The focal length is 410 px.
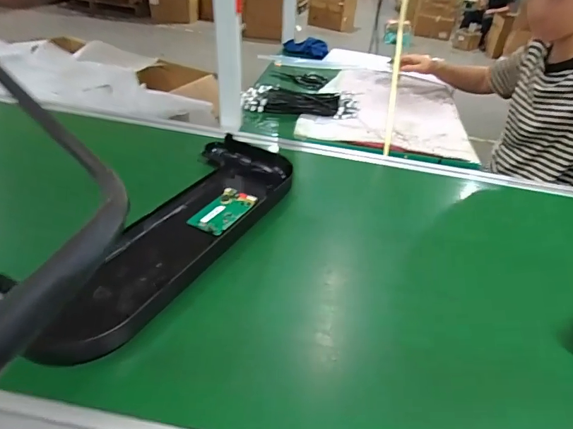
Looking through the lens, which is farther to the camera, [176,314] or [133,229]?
[133,229]

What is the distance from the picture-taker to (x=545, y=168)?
0.996 meters

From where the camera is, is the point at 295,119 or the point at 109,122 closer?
the point at 109,122

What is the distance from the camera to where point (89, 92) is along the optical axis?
149.4cm

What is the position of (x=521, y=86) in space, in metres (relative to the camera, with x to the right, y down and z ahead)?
(0.648, -0.354, 1.062)

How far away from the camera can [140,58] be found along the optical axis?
159.9cm

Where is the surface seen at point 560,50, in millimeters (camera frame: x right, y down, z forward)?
(687, -413, 958)

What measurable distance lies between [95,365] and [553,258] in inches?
28.94

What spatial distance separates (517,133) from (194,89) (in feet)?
6.306

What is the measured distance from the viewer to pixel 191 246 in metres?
0.625

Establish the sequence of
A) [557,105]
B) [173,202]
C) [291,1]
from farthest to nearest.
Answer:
[291,1]
[557,105]
[173,202]

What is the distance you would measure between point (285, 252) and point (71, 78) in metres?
1.192

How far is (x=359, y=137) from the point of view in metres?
0.934

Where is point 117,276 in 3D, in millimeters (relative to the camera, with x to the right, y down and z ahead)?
(-218, 81, 550)

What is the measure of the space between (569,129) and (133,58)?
1.445m

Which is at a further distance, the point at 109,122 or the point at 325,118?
the point at 325,118

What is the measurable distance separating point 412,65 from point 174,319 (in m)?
0.996

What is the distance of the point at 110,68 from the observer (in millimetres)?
1521

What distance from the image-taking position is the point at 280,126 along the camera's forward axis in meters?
0.965

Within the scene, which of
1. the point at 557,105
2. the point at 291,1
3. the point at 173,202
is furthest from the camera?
the point at 291,1

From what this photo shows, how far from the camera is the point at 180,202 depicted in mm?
694

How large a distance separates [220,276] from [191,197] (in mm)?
204

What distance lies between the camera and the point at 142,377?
46.4 cm
